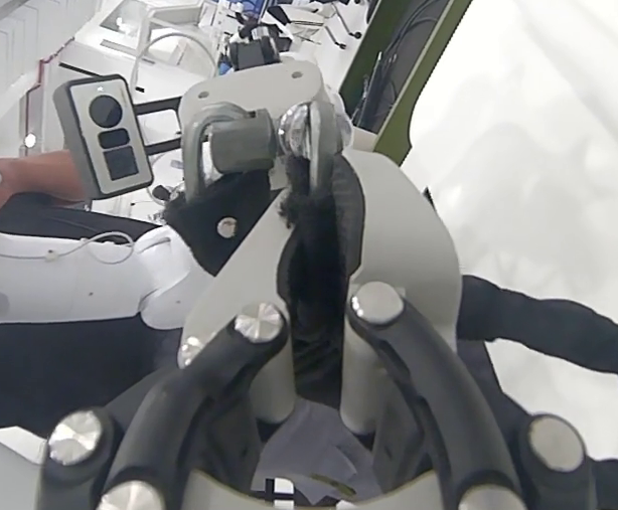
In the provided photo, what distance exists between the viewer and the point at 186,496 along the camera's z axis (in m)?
0.06

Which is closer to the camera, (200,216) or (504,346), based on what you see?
(200,216)

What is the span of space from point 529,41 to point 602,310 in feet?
0.80

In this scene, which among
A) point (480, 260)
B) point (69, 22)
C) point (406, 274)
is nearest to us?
point (406, 274)

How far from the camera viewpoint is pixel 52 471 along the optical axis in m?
0.07

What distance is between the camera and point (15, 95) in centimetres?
473.1

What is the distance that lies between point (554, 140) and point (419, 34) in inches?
20.44

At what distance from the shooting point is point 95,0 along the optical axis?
5151 millimetres

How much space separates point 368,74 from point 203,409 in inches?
38.71

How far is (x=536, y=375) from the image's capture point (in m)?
0.32

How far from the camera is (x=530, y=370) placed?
32.6cm

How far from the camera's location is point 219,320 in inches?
3.83

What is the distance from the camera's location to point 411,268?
10.1cm

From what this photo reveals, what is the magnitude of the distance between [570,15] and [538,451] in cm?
37.8

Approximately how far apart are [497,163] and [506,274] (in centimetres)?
10.1

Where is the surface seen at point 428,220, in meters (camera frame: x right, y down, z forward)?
(0.027, -0.007, 0.106)

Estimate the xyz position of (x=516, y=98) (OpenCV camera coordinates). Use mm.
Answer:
(178, -133, 396)

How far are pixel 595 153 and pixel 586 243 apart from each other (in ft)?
0.20

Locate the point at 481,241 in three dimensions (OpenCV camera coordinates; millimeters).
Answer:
(146, -11, 406)

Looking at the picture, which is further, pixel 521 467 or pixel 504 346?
pixel 504 346

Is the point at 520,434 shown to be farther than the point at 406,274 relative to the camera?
No

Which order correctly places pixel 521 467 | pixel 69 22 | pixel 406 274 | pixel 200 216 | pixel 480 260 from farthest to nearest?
pixel 69 22
pixel 480 260
pixel 200 216
pixel 406 274
pixel 521 467

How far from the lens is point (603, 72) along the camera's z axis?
270 mm
